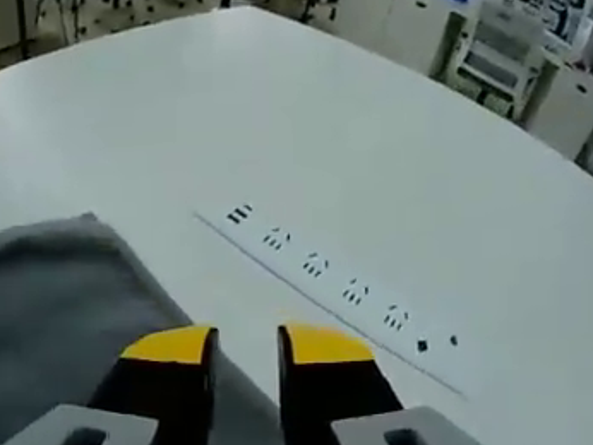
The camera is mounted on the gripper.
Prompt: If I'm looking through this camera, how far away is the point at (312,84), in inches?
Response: I'd say 22.0 inches.

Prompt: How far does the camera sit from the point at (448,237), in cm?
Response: It's 37.8 centimeters away.

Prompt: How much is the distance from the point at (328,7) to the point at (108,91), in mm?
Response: Around 2617 millimeters.

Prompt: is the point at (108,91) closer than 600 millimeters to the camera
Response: yes

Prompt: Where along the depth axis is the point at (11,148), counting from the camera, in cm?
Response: Approximately 31.4 centimeters.

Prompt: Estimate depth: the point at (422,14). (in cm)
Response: About 212.7 centimeters from the camera.

